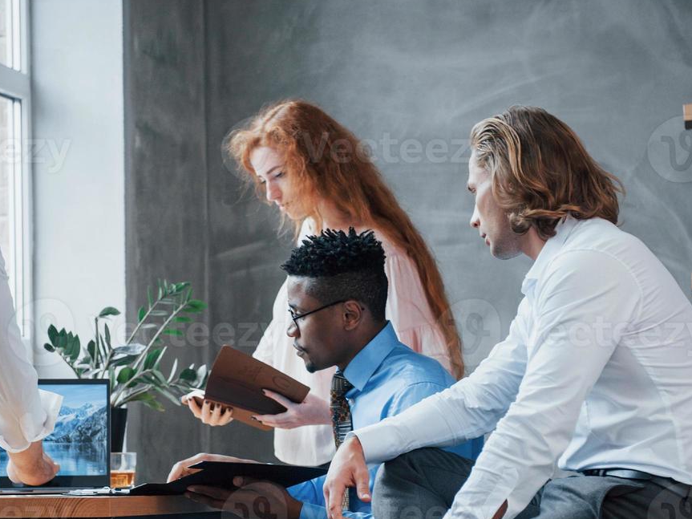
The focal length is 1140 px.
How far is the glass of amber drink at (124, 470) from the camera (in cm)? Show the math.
Edge pixels: (123, 451), (123, 489)
Real size ≈ 8.1 cm
Size in pixels = 489 − 451 = 38 px
Depth = focal length × real size / size in pixels = 1140 × 8.1 / 38 = 243.0 cm
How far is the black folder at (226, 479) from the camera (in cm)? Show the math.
Edge pixels: (132, 488), (326, 473)
Real size ≈ 32.8 cm
Size in pixels = √((326 − 132)² + (488 − 473)²) = 195 px
Depth = focal length × real size / size in pixels = 1140 × 32.8 / 195 = 191.8 cm
